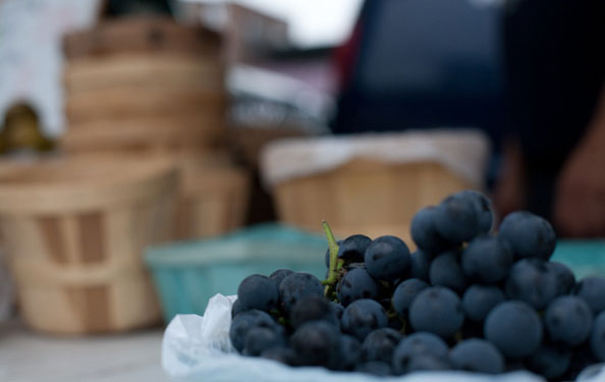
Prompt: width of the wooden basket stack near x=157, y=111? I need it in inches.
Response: approx. 8.6 inches

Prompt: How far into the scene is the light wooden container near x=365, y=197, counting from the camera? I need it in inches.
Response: approx. 45.9 inches

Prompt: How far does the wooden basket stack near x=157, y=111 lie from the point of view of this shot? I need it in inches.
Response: approx. 47.9 inches

